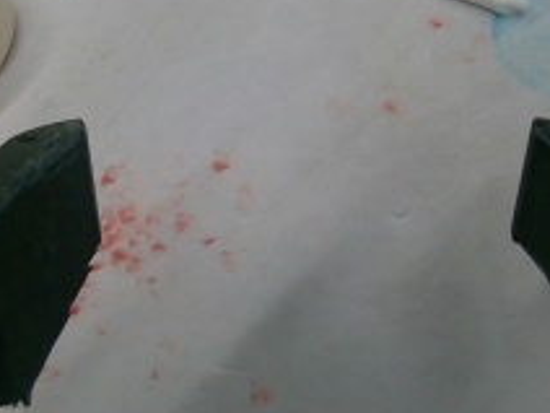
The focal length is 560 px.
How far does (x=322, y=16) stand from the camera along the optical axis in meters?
0.16

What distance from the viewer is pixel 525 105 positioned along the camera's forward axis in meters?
0.13

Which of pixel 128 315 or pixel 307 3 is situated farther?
pixel 307 3

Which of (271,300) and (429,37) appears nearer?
(271,300)

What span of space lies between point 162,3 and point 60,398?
0.12 metres

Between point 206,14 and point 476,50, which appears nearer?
point 476,50

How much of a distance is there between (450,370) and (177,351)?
0.06 meters

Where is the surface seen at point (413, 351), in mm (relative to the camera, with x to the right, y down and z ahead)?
(27, 28, 111)

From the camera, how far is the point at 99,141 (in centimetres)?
15.8

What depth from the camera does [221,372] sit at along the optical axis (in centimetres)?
11.9

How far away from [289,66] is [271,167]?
0.03m

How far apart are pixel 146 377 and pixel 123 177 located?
0.177 ft

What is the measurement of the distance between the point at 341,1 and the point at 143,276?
9.4 cm

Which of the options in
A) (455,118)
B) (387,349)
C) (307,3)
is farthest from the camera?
(307,3)

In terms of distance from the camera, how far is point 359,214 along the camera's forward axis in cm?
12.8

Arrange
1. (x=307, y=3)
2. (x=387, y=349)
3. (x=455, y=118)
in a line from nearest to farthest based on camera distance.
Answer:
1. (x=387, y=349)
2. (x=455, y=118)
3. (x=307, y=3)

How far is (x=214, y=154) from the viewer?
146 mm

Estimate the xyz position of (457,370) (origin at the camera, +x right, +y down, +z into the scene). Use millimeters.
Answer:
(35, 31, 107)

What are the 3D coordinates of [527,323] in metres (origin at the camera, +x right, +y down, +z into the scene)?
(0.048, 0.022, 0.108)

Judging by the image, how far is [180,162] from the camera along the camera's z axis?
148 mm

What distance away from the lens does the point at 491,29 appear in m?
0.14

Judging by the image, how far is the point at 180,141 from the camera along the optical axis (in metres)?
0.15

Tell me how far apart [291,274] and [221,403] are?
3.1 cm
